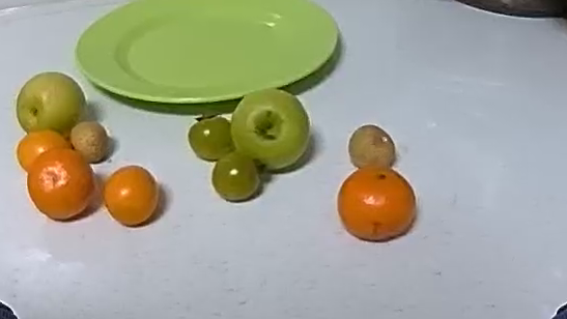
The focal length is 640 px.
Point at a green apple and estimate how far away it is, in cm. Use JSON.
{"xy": [266, 125], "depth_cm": 38.4}
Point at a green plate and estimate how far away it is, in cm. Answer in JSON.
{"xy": [186, 47], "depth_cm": 54.8}
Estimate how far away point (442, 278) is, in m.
0.319
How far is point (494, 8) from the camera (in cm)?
61.3
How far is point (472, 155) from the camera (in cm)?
41.1
